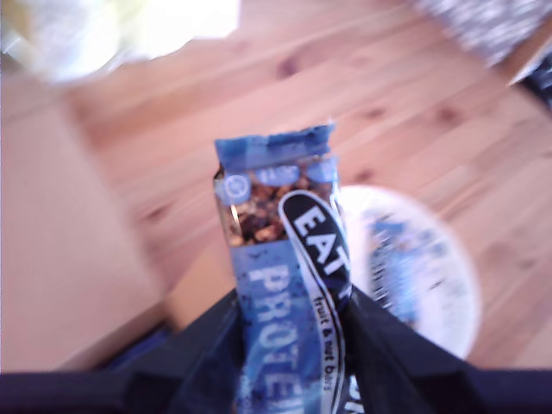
I'd like the distance from the camera to pixel 333,32.
1. 44.0 in
2. 7.2 in
3. 13.1 in
4. 24.0 in
4.
Which is further into the scene, the snackbar at 279,292 or pixel 73,299?
1. pixel 73,299
2. the snackbar at 279,292
1.
Out of pixel 334,351 and pixel 188,362, which is closer in?
1. pixel 188,362
2. pixel 334,351
1.
